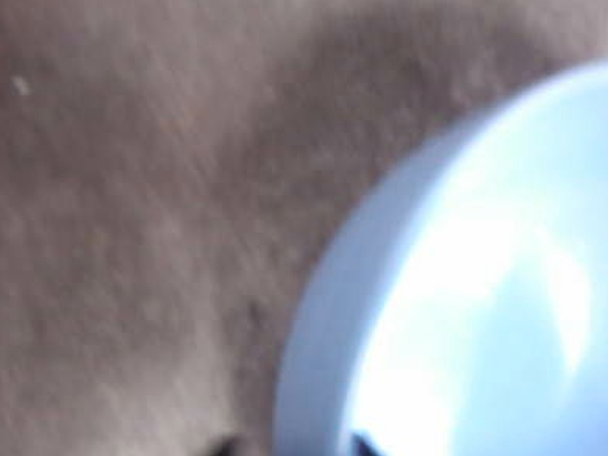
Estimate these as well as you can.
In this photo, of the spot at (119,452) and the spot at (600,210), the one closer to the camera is the spot at (119,452).
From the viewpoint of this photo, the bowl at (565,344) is 0.174 metres away.
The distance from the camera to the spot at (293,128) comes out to 0.159 metres.
